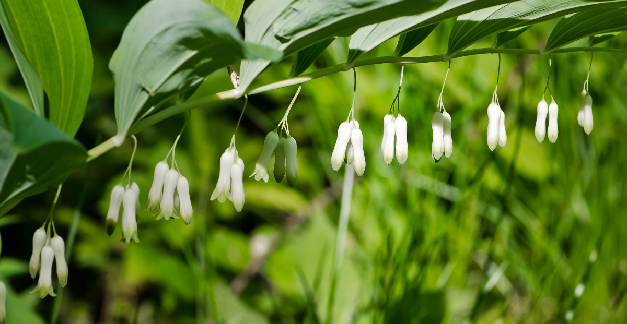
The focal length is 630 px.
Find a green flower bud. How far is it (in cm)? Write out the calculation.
Location: (291, 160)
Edges: (289, 135), (292, 186)
Span in the image = √((292 - 289)² + (186 - 135)²) = 51 px
Physical span ≈ 1.6 cm
Distance from the camera = focal length · physical span / span in the image = 630 · 1.6 / 51 = 19.8 cm
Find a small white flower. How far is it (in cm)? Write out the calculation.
Location: (129, 217)
Edges: (128, 189), (129, 242)
Span in the image = √((129 - 128)² + (242 - 189)²) = 53 px
Physical span ≈ 1.5 cm
Distance from the camera = focal length · physical span / span in the image = 630 · 1.5 / 53 = 17.8 cm
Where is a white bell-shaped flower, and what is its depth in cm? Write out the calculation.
Location: (237, 184)
Edges: (237, 156), (237, 211)
Span in the image = 211 - 156 = 55 px
Physical span ≈ 1.6 cm
Distance from the camera = focal length · physical span / span in the image = 630 · 1.6 / 55 = 18.3 cm
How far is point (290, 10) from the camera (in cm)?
15.7
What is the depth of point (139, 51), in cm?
15.6
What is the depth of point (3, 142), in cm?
15.5
